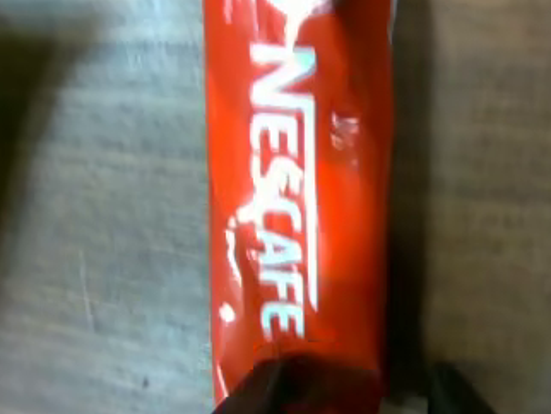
Estimate the gripper-frame move that brings the fingertips to the red Nescafe stick located at (303, 134). I need it in inches. Answer in JSON. Use signs: + is right and down and forward.
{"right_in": -0.3, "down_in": -1.8, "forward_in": 0.1}

